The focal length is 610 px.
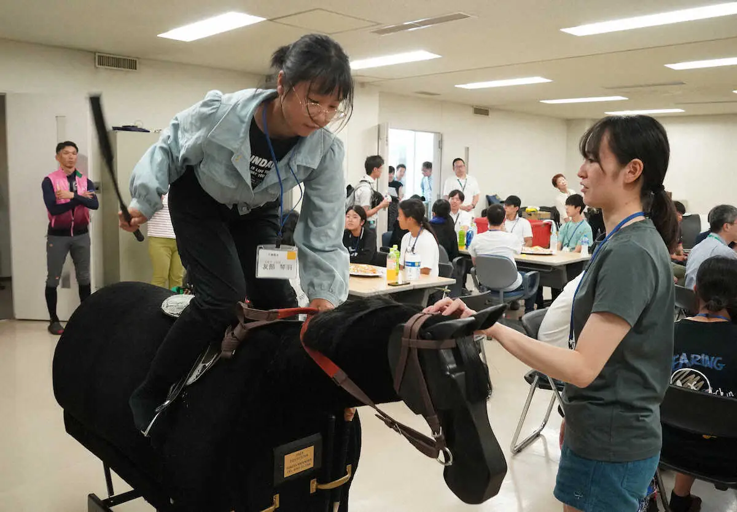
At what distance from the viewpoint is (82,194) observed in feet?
20.4

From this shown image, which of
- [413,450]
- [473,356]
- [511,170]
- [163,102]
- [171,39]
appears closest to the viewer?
[473,356]

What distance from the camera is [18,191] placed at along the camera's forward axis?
654cm

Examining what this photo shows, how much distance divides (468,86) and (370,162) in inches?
138

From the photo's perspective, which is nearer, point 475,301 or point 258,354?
point 258,354

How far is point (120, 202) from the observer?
5.82 ft

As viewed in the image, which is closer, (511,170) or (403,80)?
(403,80)

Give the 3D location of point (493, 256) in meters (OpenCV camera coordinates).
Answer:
(1.20, 0.01, 5.83)

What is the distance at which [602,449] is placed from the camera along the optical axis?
1562 millimetres

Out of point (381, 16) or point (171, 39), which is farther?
point (171, 39)

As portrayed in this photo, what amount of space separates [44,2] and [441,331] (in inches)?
231

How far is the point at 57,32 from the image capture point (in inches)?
262

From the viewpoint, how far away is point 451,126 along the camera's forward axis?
42.3 ft

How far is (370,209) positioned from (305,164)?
20.0ft

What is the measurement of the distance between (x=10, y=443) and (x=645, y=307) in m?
3.58

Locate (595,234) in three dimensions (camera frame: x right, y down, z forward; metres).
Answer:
(3.06, -0.29, 8.21)

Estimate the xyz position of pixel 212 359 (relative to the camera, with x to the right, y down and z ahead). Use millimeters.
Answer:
(-440, 292, 1717)

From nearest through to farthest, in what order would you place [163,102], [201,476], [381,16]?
[201,476] < [381,16] < [163,102]

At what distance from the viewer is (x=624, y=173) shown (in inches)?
62.6

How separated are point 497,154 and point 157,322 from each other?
12840 mm

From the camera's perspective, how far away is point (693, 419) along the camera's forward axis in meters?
2.29

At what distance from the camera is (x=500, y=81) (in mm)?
9945

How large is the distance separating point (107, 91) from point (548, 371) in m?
7.72
